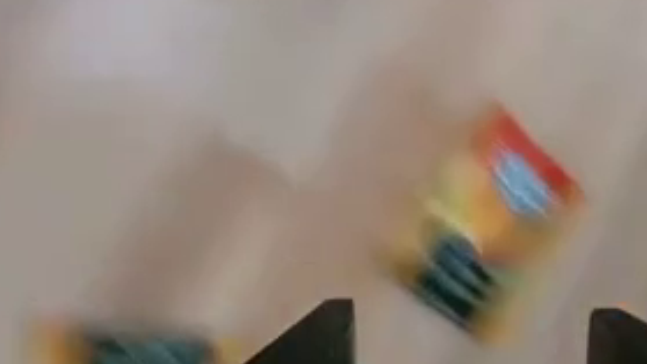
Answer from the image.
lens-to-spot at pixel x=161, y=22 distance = 22.9 centimeters
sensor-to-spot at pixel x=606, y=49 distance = 30.3 centimeters
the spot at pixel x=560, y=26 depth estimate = 29.0 centimeters
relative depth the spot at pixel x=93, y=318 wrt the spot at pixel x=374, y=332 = -4.4 centimeters
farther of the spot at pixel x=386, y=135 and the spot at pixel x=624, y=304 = the spot at pixel x=624, y=304
